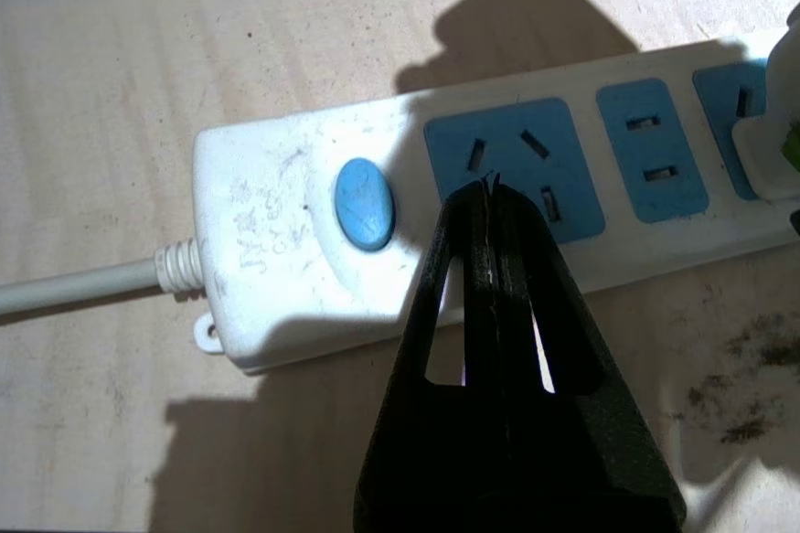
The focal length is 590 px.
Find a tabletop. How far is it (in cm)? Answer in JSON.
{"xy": [32, 72], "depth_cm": 17.3}
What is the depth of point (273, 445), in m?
0.151
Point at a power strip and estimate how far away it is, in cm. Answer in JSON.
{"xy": [287, 227], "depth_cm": 13.7}
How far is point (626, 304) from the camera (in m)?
0.162
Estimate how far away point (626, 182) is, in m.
0.142
